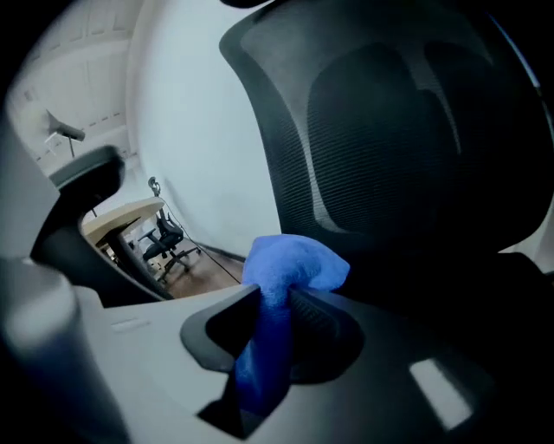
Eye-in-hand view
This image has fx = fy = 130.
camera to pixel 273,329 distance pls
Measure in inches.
It's roughly 3.4 in from the lens.
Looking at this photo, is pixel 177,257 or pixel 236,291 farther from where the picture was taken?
Pixel 177,257 is further away.
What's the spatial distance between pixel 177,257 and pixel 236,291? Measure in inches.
About 66.3 in.
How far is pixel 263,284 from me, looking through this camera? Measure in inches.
Depth: 3.8 in.
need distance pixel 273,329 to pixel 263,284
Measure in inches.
Close to 1.5 in.
